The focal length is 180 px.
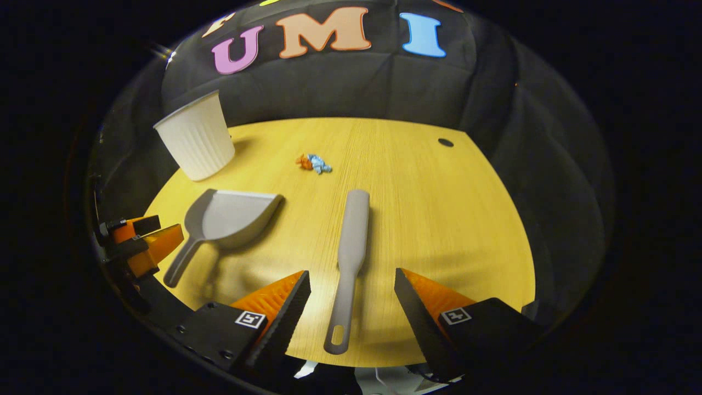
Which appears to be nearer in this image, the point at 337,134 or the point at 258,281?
the point at 258,281

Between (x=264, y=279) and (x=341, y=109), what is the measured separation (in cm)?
61.2

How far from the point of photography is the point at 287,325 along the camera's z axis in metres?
0.09

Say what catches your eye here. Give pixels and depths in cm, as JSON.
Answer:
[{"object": "desktop", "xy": [439, 203], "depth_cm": 29.8}]

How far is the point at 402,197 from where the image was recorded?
1.005 feet

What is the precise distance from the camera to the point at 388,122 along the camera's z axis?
1.679 ft

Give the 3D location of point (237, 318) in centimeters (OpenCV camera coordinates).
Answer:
(-5.7, 6.1, 6.5)

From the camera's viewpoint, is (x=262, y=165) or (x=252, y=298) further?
(x=262, y=165)

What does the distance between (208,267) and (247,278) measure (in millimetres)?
85

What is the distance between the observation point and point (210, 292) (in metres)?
0.19

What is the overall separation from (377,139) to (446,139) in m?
0.24

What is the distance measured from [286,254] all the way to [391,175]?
0.26m

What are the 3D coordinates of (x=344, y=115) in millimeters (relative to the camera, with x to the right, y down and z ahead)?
(-6, -396, 550)

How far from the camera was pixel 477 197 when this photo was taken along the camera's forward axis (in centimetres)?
30.9

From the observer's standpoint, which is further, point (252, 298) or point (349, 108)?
point (349, 108)

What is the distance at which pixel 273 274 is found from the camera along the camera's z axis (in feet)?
0.72

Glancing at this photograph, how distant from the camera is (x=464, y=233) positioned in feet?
0.84

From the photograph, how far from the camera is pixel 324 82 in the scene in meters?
0.44
